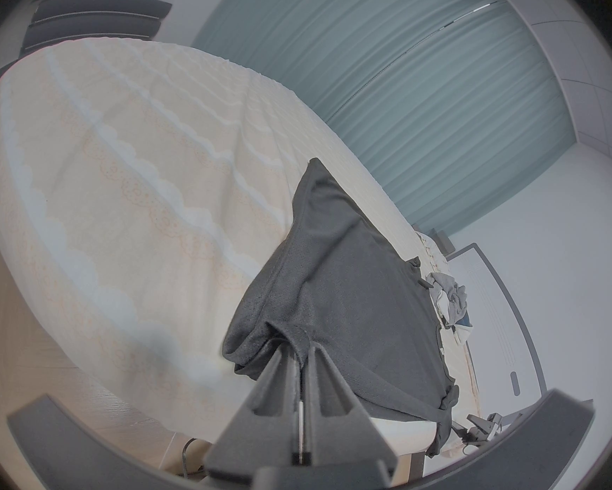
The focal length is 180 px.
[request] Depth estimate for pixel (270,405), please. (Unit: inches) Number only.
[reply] 1.9
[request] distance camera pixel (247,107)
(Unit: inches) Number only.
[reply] 11.5
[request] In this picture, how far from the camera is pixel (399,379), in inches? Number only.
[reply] 7.7
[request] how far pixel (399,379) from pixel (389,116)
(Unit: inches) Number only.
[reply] 67.2
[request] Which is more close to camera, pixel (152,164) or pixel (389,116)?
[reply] pixel (152,164)
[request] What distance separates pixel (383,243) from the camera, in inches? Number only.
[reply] 16.4
